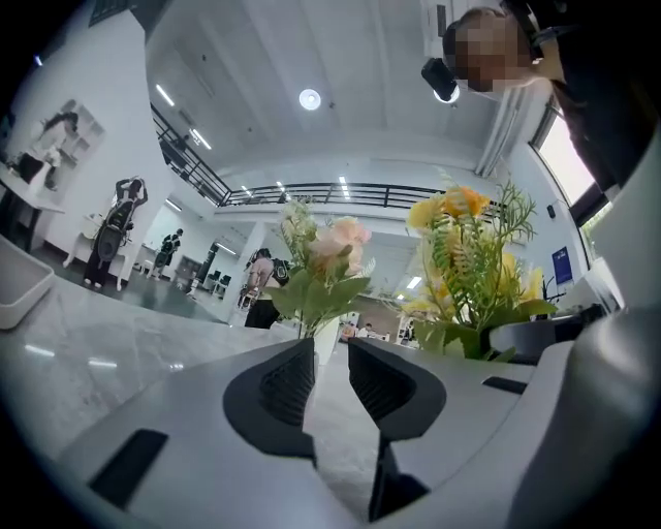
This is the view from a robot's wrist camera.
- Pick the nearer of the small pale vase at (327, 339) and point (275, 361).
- Point (275, 361) is in front.
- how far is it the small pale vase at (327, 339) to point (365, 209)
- They're about 2.65 metres apart.
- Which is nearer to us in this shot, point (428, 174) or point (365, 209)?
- I'd say point (365, 209).
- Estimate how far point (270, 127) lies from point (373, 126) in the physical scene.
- I'd say 2.77 metres.
